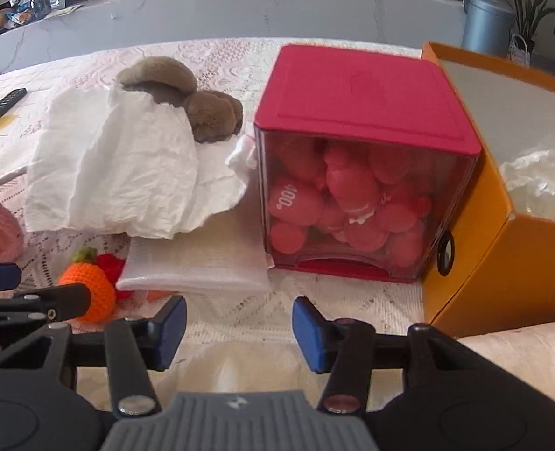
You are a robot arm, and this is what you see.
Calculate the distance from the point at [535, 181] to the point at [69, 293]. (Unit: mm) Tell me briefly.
Estimated: 269 millimeters.
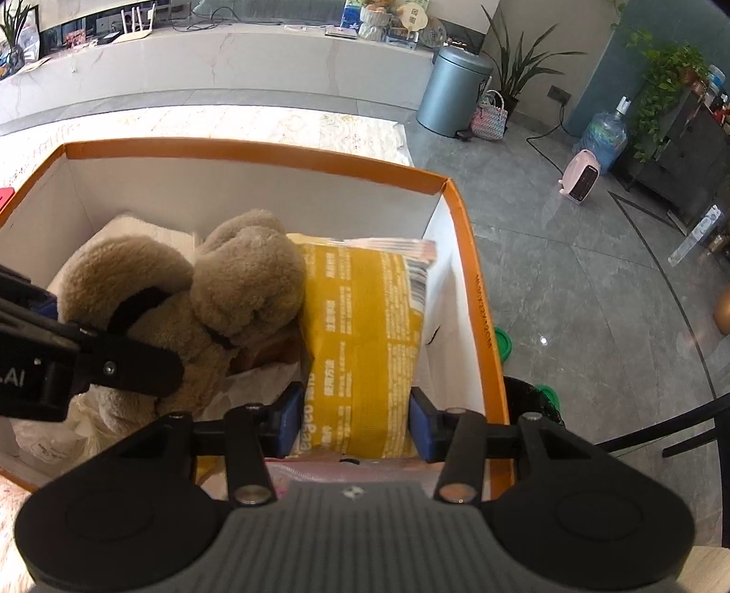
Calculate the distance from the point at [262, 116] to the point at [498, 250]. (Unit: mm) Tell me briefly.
Estimated: 852 millimeters.
